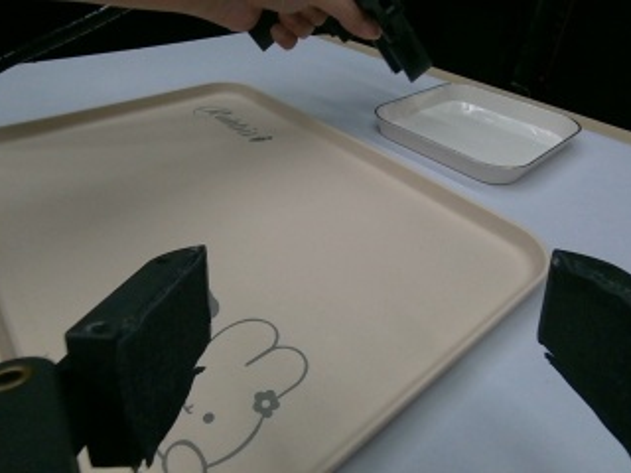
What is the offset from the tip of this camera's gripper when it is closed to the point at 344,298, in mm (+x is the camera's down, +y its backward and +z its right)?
(27, -121, 2)

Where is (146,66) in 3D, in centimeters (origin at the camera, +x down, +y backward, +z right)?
(-21.4, -54.3, -21.1)

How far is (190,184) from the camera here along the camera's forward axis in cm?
32.1

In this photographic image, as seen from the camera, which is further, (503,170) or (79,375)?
(503,170)

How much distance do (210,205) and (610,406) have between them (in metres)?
0.263

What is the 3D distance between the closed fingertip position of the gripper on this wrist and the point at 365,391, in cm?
10.0

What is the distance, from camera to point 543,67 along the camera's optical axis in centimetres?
151.9

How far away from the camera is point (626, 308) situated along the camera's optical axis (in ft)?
0.231

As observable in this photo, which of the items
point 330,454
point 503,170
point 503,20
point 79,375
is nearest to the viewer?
point 79,375

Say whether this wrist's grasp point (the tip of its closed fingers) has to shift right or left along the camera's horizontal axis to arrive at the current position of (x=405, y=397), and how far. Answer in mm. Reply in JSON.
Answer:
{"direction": "right", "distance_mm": 25}

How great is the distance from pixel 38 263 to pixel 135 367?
0.227 meters

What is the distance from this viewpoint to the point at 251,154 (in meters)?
0.357

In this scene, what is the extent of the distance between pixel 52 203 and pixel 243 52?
380 mm

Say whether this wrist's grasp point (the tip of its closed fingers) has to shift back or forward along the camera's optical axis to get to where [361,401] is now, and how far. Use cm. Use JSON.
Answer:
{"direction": "forward", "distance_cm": 7.4}

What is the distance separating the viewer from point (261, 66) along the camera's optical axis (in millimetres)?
544

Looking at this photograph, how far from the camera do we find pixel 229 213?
0.959 ft

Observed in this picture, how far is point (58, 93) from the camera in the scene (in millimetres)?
469

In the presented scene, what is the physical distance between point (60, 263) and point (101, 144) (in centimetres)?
15.1

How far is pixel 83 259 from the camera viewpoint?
0.256m

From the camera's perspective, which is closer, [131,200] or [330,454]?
[330,454]

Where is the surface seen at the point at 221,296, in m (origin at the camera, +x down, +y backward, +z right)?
(0.032, -0.233, -0.050)

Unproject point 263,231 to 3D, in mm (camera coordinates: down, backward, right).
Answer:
(-3, -277, -33)

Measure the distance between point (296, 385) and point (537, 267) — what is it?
157 millimetres

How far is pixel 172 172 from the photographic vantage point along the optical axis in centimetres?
33.4

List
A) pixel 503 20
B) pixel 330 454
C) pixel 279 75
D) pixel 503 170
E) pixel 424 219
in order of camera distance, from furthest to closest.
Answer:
pixel 503 20
pixel 279 75
pixel 503 170
pixel 424 219
pixel 330 454

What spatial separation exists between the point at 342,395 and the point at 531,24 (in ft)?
5.567
